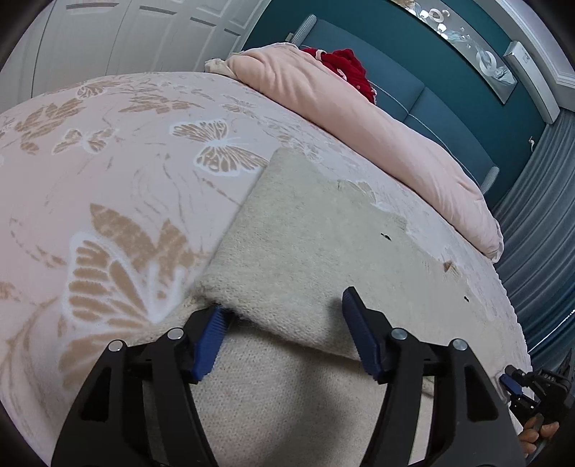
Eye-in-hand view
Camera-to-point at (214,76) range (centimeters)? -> 50.2 centimeters.
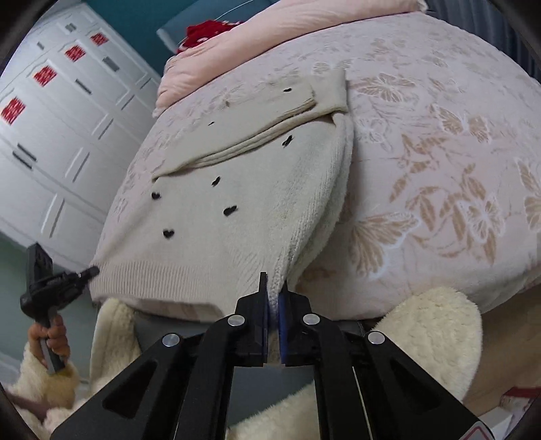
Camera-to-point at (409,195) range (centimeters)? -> 20.2 centimeters.
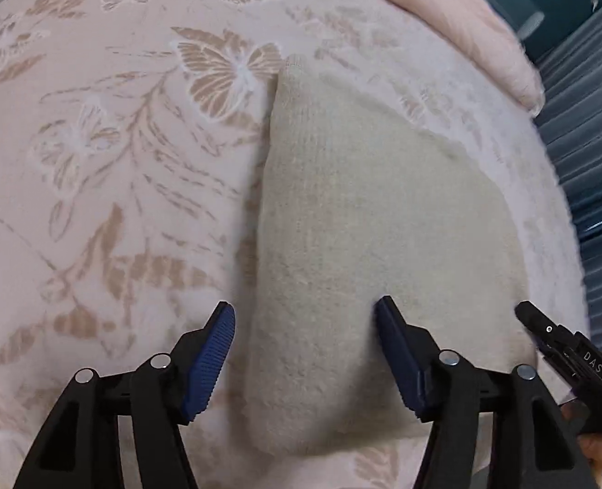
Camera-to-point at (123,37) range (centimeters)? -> 16.1 centimeters.
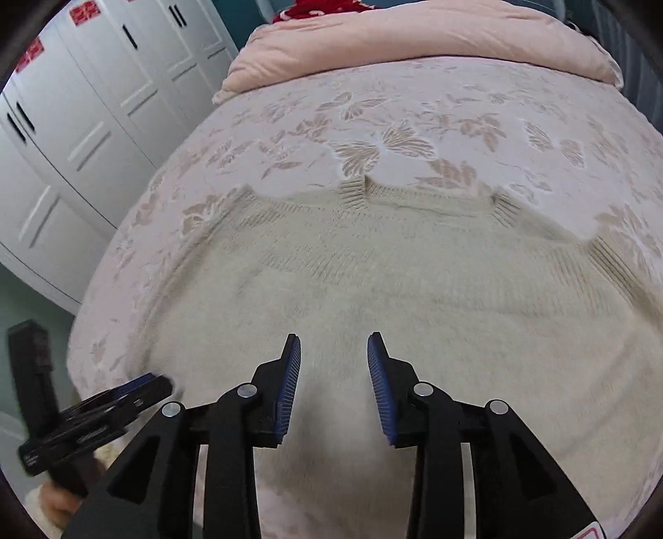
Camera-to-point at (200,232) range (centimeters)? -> 27.0 centimeters.
